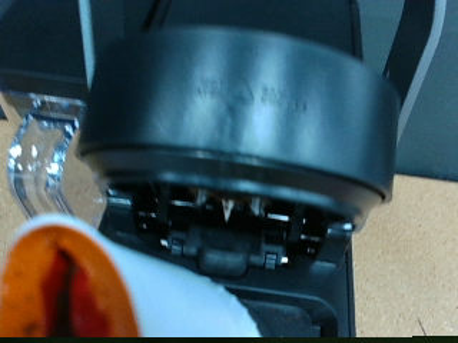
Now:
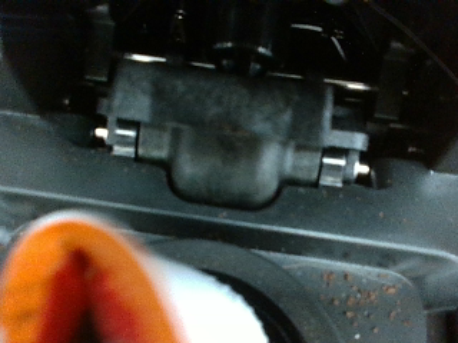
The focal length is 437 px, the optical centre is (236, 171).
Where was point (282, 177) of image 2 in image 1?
[248, 264]
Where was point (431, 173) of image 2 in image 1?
[314, 261]
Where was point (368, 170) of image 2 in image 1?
[287, 261]
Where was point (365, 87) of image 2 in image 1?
[287, 218]
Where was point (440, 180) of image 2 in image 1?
[318, 264]
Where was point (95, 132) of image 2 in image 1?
[161, 242]
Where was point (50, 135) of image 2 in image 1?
[141, 244]
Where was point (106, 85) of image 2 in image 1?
[166, 218]
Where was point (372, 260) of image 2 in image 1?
[289, 303]
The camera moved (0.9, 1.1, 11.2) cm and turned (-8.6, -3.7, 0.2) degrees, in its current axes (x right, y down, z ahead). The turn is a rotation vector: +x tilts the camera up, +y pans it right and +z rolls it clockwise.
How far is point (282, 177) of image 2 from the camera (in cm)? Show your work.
Match in image 1: (248, 264)
Lens distortion: small
With the camera's turn undone = (248, 264) rotated by (8.6, 3.7, -0.2) degrees = (276, 197)
Disparity in y = 197 − 177 = 20 px
Pixels from centre = 197 − 171 = 26 px
Depth = (focal length × move down − pixels from centre × move ahead) / disparity = (437 × 1.1 − 26 × 11.2) / 20 = (480.7 − 291.2) / 20 = 189.5 / 20 = 9.5 cm
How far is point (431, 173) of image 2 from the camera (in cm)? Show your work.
Match in image 1: (314, 261)
Lens distortion: small
With the camera's turn undone = (314, 261) rotated by (8.6, 3.7, -0.2) degrees = (342, 195)
Disparity in x = 342 − 431 = -89 px
Pixels from centre = 342 − 236 = 106 px
Depth = (focal length × move right − pixels from centre × move ahead) / disparity = (437 × 0.9 − 106 × 11.2) / (-89) = (393.3 − 1187.2) / (-89) = -793.9 / (-89) = 8.9 cm
